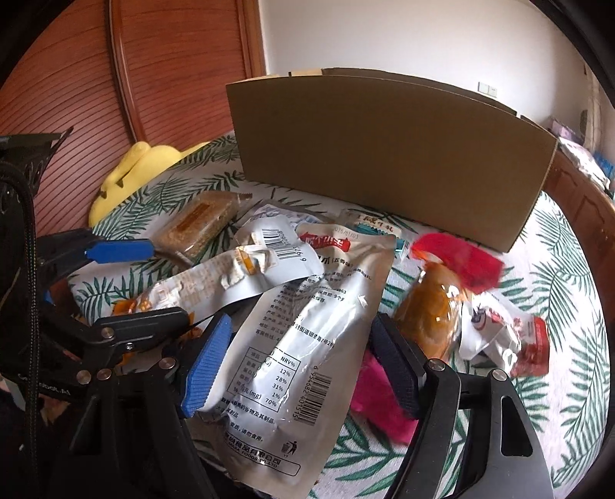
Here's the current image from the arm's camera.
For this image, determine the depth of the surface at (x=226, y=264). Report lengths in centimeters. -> Approximately 14 cm.
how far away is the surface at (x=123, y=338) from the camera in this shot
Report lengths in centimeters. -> Approximately 9 cm.
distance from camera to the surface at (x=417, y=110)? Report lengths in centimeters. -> Approximately 13 cm.
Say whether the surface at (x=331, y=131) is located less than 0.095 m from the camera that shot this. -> No.
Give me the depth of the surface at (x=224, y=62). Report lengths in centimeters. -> Approximately 80 cm.
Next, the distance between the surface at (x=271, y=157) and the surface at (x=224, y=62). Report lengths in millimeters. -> Approximately 1036 mm.
